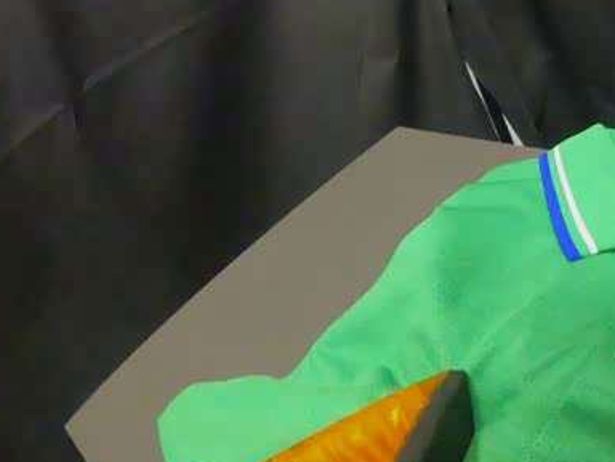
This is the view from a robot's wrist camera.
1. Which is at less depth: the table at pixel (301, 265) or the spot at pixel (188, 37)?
the table at pixel (301, 265)
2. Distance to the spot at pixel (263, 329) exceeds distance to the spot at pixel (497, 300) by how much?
10.1 centimetres
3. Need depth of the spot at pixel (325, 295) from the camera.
27.3 centimetres
